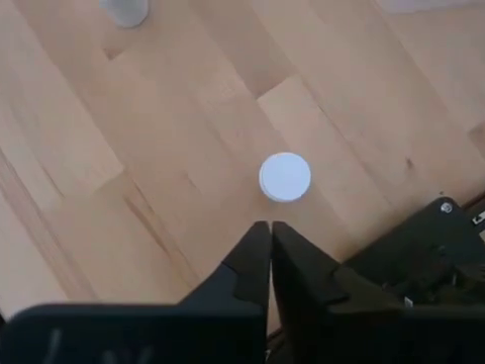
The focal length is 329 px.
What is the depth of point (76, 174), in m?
0.305
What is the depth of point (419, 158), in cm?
30.3
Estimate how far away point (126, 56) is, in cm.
30.2
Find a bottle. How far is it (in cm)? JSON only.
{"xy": [286, 176], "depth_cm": 24.0}
